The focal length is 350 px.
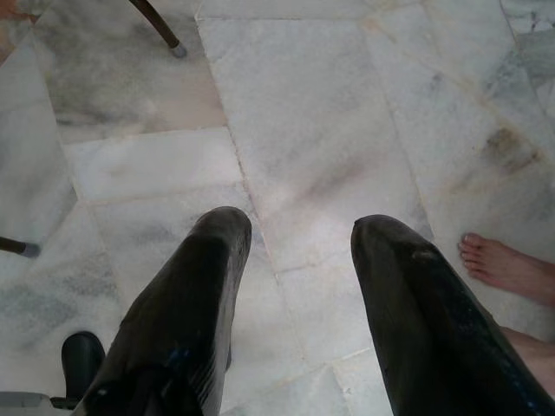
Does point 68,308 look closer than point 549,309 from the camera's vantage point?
Yes

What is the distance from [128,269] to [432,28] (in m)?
0.804

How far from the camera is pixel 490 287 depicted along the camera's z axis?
0.710 m

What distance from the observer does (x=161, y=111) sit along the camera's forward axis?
2.264 ft

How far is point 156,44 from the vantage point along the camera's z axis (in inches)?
27.58

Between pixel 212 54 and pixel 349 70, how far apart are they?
283 millimetres

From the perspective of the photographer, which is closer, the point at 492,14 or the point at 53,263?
the point at 53,263

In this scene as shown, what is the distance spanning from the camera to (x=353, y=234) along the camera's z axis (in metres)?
0.108

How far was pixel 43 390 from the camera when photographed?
0.633 metres

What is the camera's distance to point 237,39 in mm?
713

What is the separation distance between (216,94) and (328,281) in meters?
0.432

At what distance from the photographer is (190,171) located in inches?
26.85

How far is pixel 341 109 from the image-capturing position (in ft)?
2.346

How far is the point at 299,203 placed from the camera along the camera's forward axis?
0.689 m

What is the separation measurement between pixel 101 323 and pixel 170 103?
0.439m

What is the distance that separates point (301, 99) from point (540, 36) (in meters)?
0.580

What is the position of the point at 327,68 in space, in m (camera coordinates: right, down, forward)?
(0.106, -0.287, 0.721)

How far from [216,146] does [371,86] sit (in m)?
0.345

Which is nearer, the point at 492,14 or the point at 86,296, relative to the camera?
the point at 86,296

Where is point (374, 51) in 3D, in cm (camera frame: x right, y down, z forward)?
(20.7, -32.7, 73.2)

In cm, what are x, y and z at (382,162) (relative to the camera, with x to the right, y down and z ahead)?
(21.8, -9.0, 71.1)
